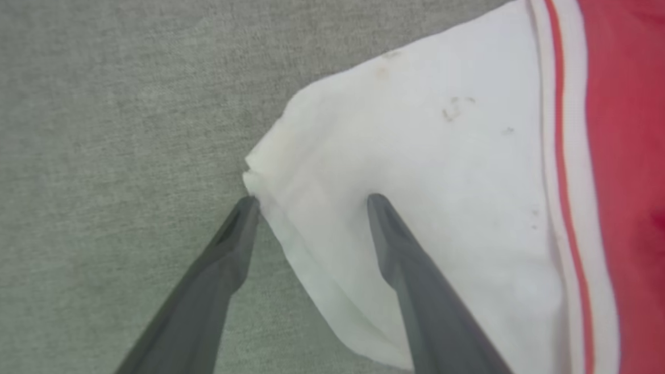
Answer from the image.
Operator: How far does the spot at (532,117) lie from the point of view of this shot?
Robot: 11.2 cm
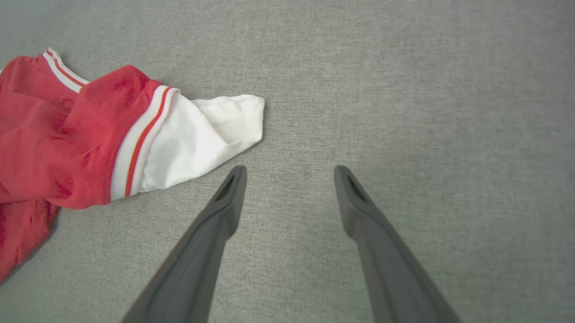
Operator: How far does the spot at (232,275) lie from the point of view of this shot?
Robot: 14.6 cm
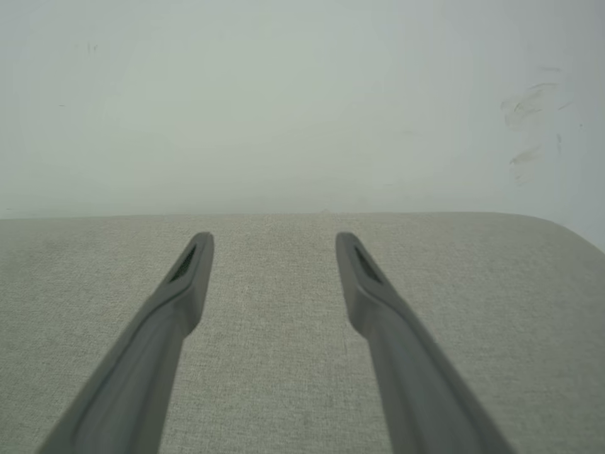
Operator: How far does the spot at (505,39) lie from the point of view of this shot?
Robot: 48.5 cm
